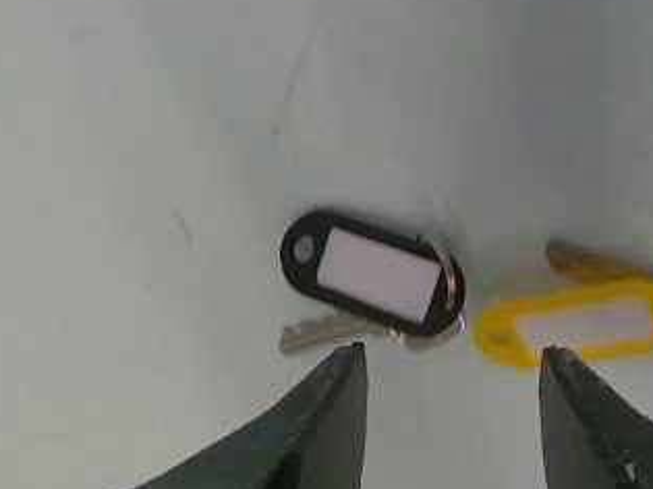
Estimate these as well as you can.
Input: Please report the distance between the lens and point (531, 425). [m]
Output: 0.203
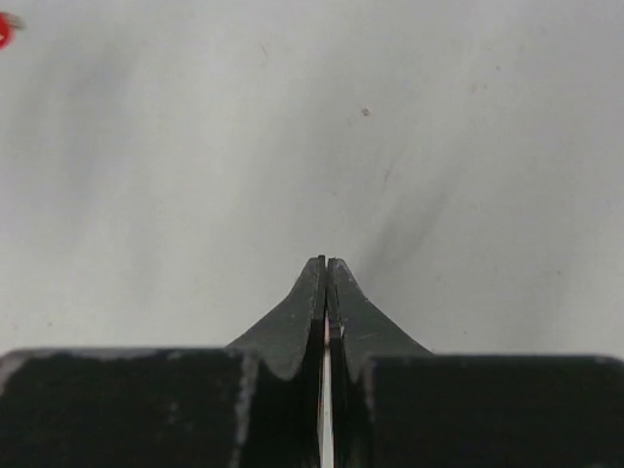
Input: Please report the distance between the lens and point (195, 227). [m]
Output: 0.269
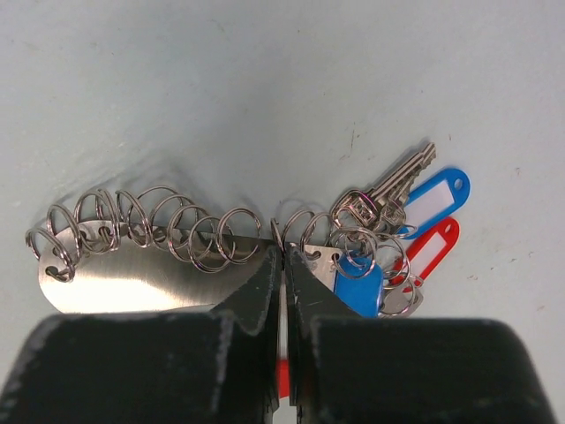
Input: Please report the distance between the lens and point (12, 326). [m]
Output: 0.135
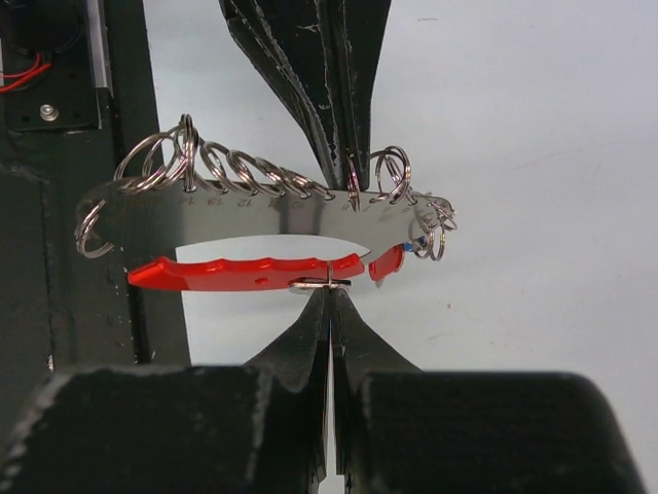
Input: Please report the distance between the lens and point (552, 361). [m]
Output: 0.415
